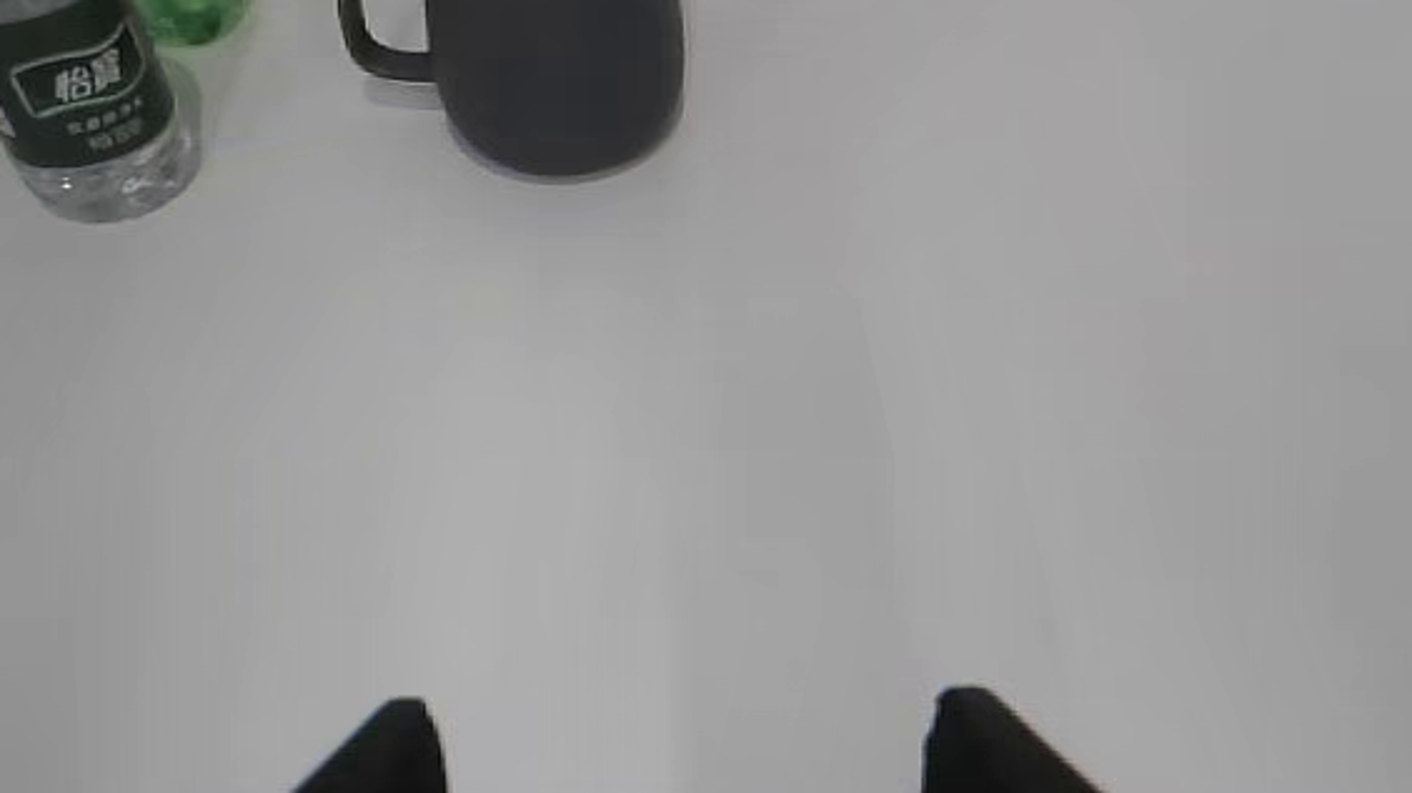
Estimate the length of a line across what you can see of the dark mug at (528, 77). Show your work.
True size ≈ 10.7 cm
Opposite edges: (386, 77), (682, 77)
Size in pixels = 682 - 386 = 296 px
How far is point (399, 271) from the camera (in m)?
0.405
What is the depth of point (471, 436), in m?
0.365
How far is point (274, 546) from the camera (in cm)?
34.5
